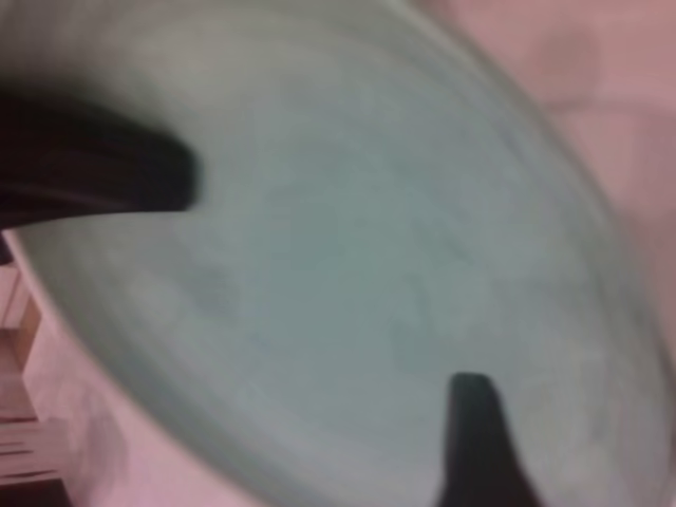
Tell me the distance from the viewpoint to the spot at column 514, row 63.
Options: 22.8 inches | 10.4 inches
10.4 inches
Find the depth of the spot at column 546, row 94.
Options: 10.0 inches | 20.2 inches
10.0 inches
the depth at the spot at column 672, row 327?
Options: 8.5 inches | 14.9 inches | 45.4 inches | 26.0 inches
8.5 inches
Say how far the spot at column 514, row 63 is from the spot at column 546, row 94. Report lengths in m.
0.021 meters
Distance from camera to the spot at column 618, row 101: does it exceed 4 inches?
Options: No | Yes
Yes
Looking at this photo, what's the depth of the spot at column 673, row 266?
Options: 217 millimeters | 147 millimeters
217 millimeters
